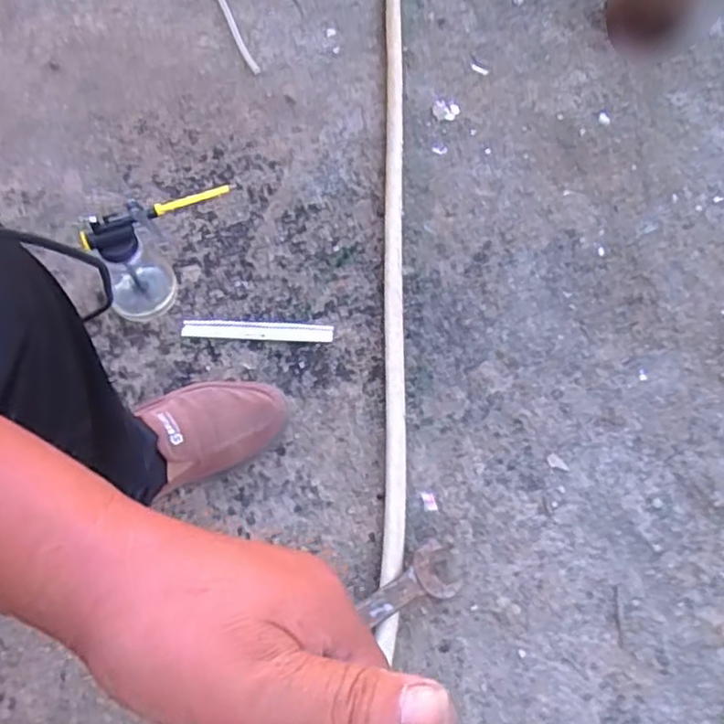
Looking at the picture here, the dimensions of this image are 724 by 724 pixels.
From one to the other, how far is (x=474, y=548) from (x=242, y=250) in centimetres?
44.9

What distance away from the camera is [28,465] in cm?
22.7

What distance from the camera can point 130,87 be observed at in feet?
3.131

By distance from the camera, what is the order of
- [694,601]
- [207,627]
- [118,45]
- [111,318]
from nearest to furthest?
[207,627], [694,601], [111,318], [118,45]

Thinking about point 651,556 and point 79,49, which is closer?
point 651,556

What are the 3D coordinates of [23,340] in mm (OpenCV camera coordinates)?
(-180, -11, 358)

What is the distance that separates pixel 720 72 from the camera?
2.843ft

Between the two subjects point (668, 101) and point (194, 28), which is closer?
point (668, 101)

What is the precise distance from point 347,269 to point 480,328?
0.577 ft

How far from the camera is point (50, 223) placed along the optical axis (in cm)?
86.1

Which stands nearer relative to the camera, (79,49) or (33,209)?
(33,209)

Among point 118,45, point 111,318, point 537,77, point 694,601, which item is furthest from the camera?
point 118,45

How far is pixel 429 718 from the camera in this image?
7.73 inches

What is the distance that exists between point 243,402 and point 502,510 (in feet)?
0.965

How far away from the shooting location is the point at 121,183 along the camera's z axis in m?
0.898

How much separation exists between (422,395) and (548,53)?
1.660ft

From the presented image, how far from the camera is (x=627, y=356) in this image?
760 millimetres

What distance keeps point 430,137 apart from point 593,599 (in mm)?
584

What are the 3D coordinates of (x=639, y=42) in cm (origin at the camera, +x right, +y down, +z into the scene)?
(39.5, -45.5, 96.0)

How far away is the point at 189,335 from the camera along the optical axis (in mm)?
801

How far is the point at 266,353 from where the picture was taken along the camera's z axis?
2.582ft

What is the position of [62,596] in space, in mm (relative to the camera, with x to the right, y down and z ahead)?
(-94, 73, 211)

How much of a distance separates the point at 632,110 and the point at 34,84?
0.822 m
